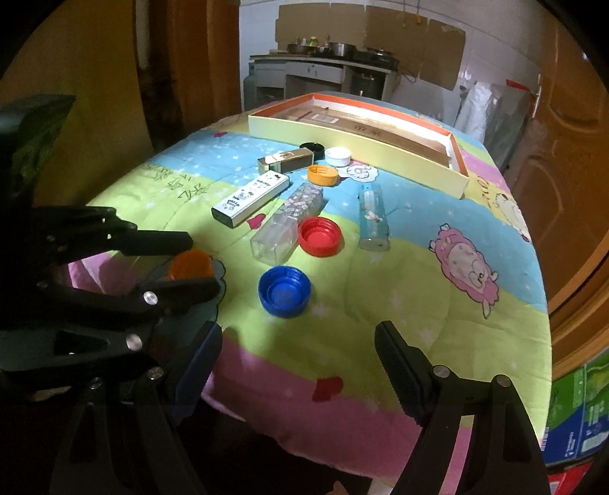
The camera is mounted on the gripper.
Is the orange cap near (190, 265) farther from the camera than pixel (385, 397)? Yes.
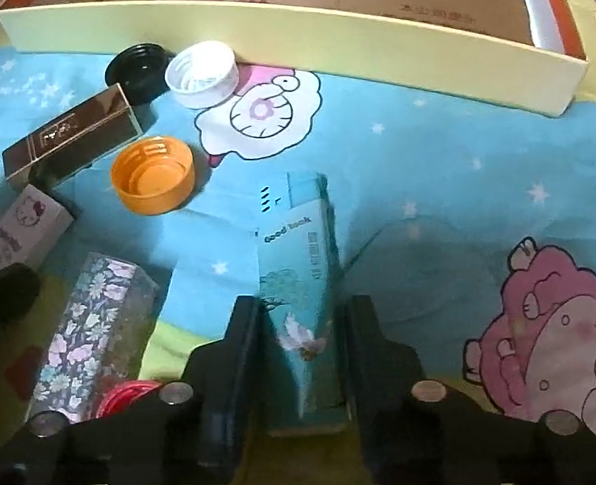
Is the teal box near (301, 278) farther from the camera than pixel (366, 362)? Yes.
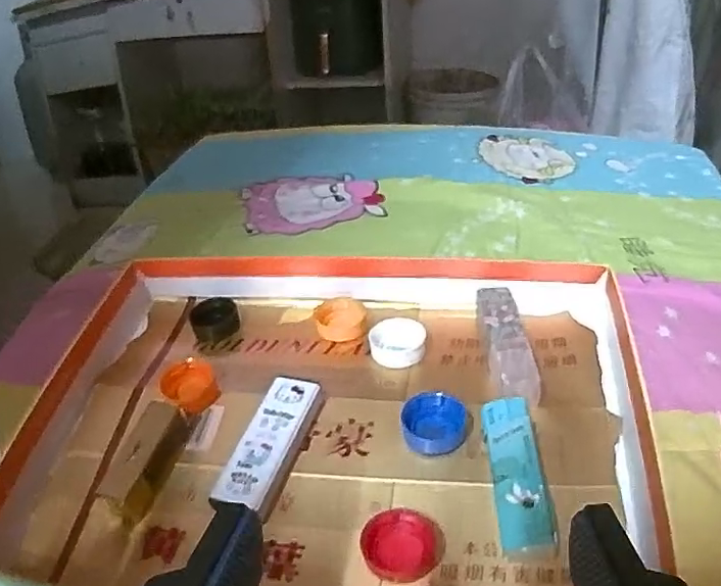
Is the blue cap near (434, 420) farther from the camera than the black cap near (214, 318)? No.
